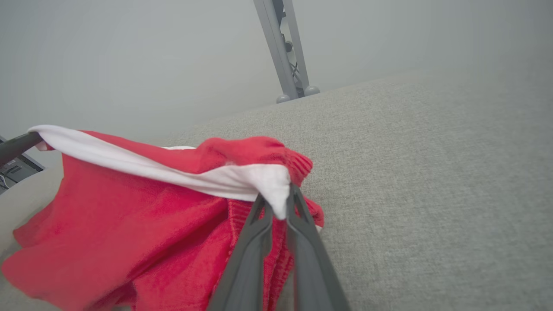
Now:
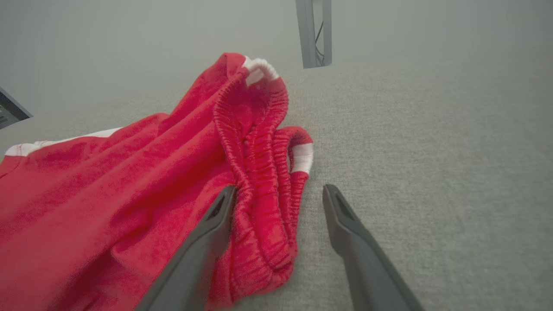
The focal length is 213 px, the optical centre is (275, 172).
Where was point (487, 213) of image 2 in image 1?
[401, 260]
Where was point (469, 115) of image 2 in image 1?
[401, 152]
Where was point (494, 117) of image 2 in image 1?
[424, 152]
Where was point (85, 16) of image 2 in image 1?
[77, 73]
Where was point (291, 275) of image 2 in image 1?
out of view
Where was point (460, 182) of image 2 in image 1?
[381, 228]
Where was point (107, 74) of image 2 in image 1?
[103, 121]
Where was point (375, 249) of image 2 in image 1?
on the gripper
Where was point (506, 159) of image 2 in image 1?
[428, 198]
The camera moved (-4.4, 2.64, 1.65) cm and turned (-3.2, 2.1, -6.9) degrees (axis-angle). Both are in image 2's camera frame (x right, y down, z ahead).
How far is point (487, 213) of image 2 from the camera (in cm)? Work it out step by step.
Same point in image 1: (401, 260)
Lens distortion: too large to triangulate
Depth by eye ≈ 9.5 cm
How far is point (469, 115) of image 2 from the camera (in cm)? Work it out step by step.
Same point in image 1: (401, 152)
Lens distortion: too large to triangulate
Depth by eye ≈ 14.2 cm
